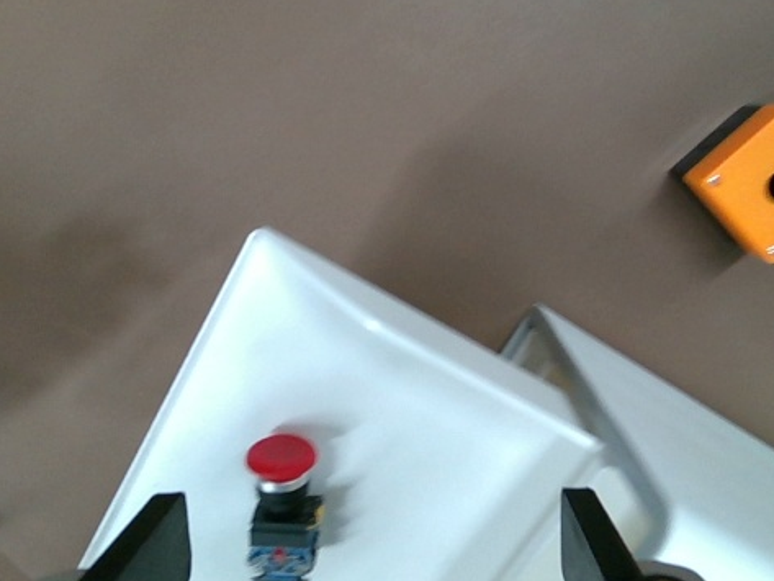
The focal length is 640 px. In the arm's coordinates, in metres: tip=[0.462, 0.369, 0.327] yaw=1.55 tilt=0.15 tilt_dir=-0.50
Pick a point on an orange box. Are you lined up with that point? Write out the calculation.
Orange box: at (766, 171)
Going straight down, the gripper lands at: (409, 328)
Gap right in the image ≈ 0.222 m
Gap up in the image ≈ 0.059 m
Image right, in the arm's axes = (cos(yaw), sin(yaw)) = (cos(1.55), sin(1.55)) = (0.021, 1.000)
Image up, in the arm's axes = (-sin(yaw), cos(yaw)) = (-1.000, 0.021)
Move = gap right × image right + gap up × image up = 0.222 × (0.021, 1.000) + 0.059 × (-1.000, 0.021) = (-0.054, 0.223) m
New position = tip + move = (0.462, 0.369) + (-0.054, 0.223) = (0.408, 0.592) m
Length of the move = √((-0.054)² + 0.223²) = 0.229 m
Lined up (within 0.02 m)? 0.229 ≥ 0.02, so no
